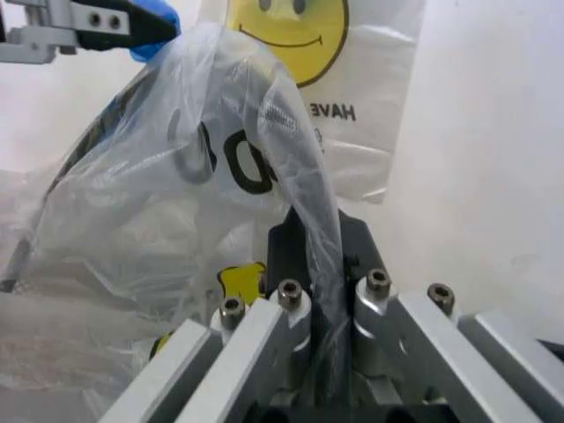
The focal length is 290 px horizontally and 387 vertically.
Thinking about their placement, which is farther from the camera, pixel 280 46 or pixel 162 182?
pixel 280 46

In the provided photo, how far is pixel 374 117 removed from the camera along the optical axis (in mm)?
379

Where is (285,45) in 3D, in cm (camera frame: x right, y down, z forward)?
(0.9, -15.3, 34.3)

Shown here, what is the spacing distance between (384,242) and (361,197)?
0.070m

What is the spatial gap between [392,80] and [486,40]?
10.1 cm

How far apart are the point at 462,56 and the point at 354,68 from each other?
12.1 centimetres

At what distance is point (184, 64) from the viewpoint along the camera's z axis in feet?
0.427

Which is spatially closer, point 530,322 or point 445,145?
point 445,145

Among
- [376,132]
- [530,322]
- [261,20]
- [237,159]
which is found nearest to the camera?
[237,159]

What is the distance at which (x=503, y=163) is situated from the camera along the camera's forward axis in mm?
363

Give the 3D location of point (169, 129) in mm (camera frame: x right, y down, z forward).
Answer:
(-53, -31, 138)

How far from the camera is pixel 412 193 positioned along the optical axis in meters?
0.409

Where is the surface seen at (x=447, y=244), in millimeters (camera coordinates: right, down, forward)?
(253, 33, 427)

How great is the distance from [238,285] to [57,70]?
0.516m

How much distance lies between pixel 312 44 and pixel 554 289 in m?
0.437

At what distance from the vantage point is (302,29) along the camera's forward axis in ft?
1.095

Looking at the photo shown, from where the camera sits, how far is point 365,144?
0.397 metres

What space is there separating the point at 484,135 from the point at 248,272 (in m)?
0.355

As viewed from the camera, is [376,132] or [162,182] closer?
[162,182]

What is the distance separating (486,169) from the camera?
371mm

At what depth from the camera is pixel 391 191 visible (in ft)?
1.362

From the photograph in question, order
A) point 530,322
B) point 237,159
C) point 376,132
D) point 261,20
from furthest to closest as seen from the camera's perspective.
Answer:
point 530,322 > point 376,132 > point 261,20 > point 237,159

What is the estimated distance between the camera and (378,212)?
0.434m
